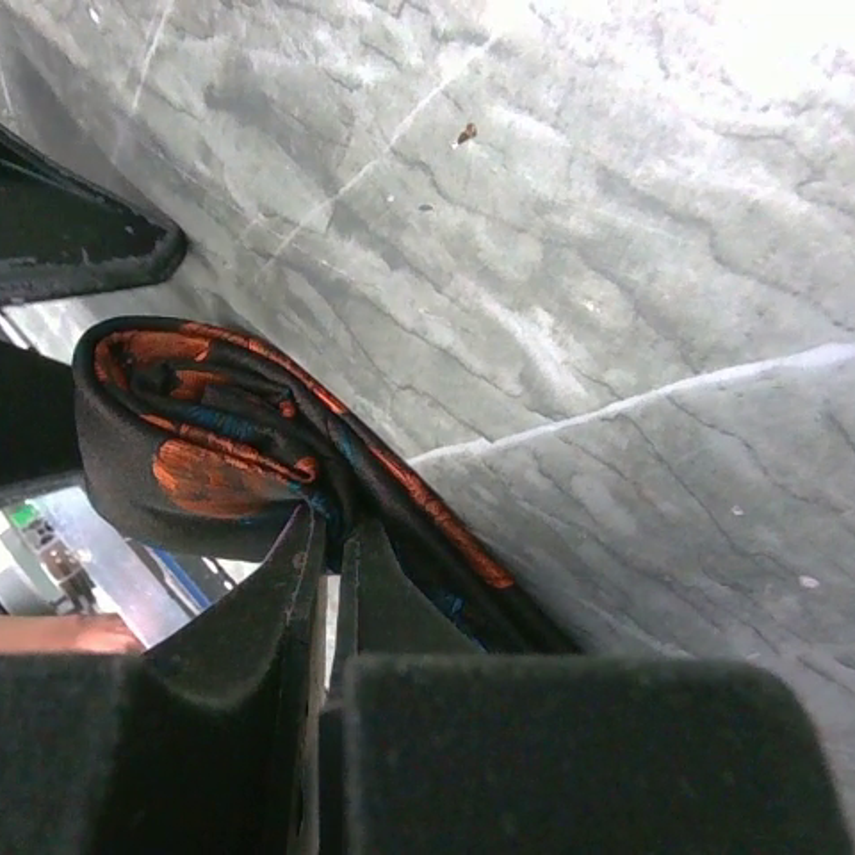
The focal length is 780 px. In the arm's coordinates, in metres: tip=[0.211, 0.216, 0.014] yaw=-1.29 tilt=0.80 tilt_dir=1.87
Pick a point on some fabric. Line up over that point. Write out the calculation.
Fabric: pixel (218, 437)
Where the gripper would land: (371, 497)
Offset right in the picture ~ -0.017 m
Offset up in the picture ~ 0.021 m
Picture right, in the arm's axes = (cos(yaw), sin(yaw)) = (cos(-1.29), sin(-1.29)) = (0.277, -0.961)
Picture up, in the arm's axes = (-sin(yaw), cos(yaw)) = (0.961, 0.277)
Move = offset right * picture right + offset up * picture up = -0.017 * (0.277, -0.961) + 0.021 * (0.961, 0.277) = (0.015, 0.022) m
Goal = tip + move = (0.211, 0.216) + (0.015, 0.022) = (0.226, 0.238) m
Distance to move = sqrt(0.015**2 + 0.022**2) = 0.027 m
Lined up to begin with (within 0.02 m)? 0.027 >= 0.02, so no
